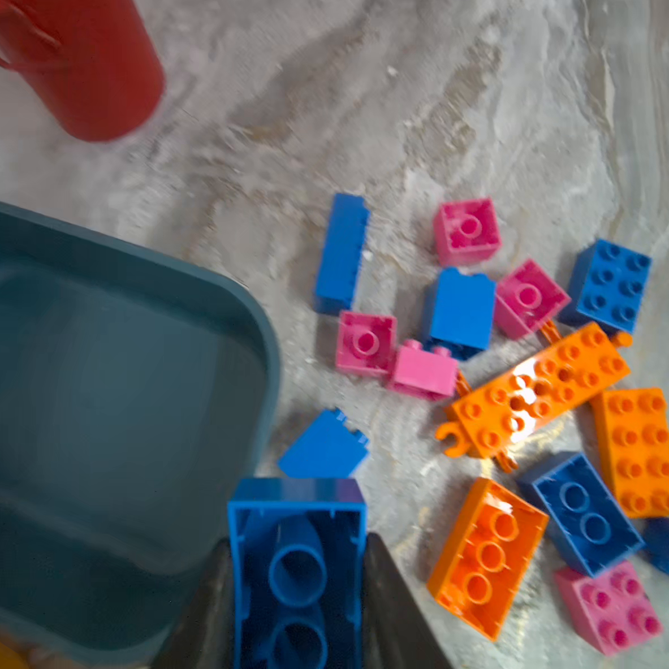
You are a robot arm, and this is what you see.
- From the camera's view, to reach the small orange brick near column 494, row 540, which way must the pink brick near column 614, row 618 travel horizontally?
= left
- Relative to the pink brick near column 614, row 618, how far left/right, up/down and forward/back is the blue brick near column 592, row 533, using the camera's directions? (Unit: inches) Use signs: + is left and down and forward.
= +0.1, -1.4, +0.4
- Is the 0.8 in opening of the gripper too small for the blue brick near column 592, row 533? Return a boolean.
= True
